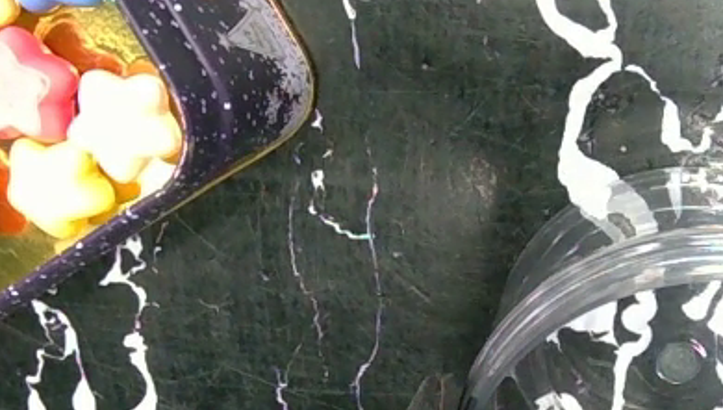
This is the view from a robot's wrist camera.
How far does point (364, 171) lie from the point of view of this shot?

Close to 0.186 m.

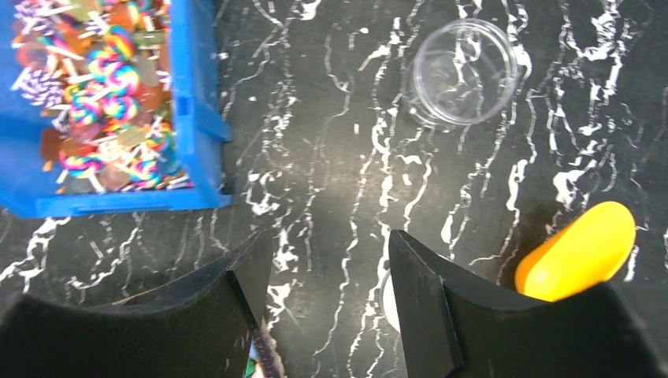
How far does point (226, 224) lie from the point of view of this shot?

Close to 0.323 m.

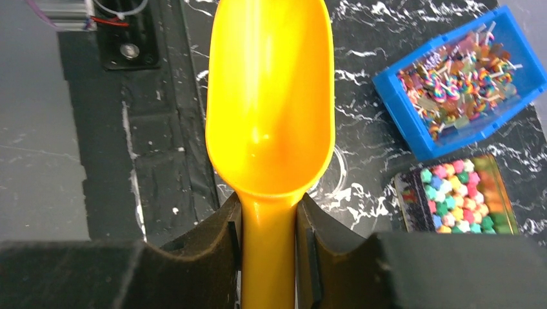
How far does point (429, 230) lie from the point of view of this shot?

Close to 0.397 m.

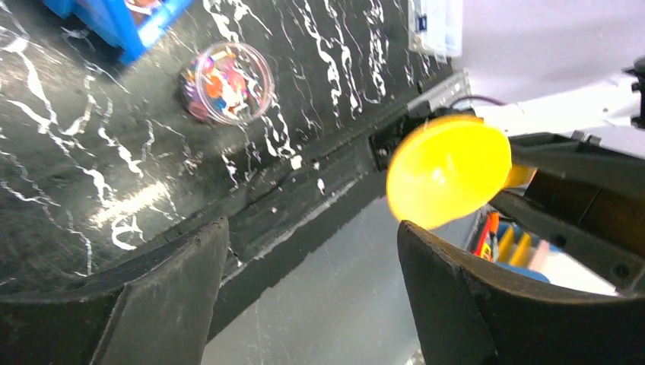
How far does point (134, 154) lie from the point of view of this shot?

Close to 0.332 m.

